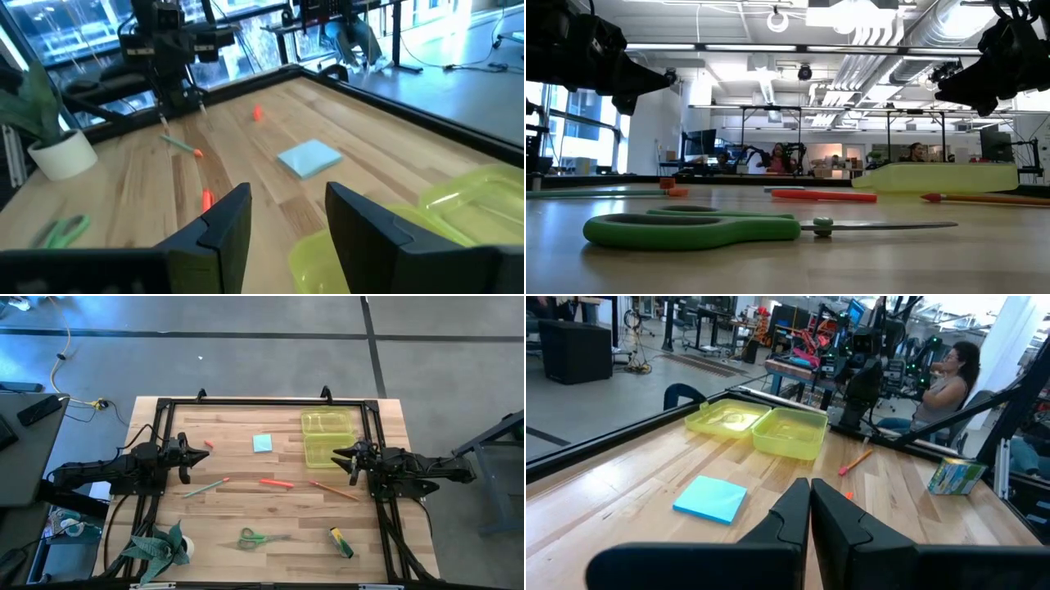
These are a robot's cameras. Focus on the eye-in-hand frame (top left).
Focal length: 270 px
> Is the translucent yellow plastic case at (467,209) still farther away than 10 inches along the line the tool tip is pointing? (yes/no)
No
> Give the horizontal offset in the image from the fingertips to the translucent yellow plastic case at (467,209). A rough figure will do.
20 centimeters right to line up with the translucent yellow plastic case at (467,209).
